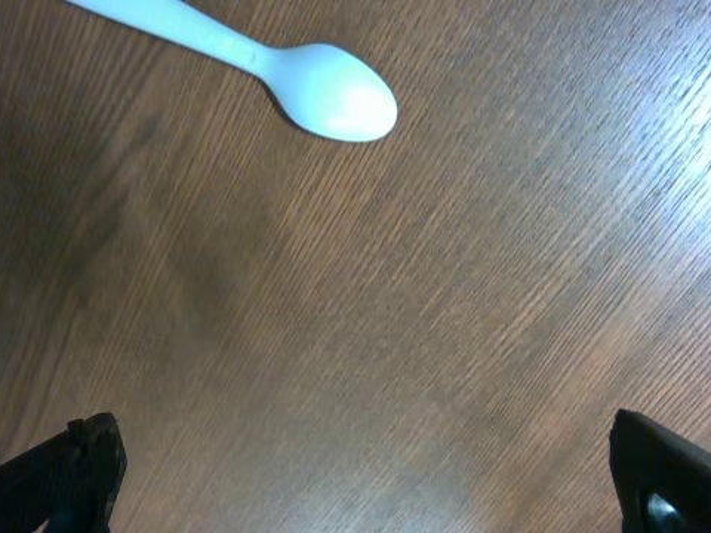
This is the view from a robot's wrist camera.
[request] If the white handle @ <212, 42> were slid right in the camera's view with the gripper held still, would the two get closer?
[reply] yes
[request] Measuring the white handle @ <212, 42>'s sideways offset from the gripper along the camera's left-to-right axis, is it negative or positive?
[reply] negative
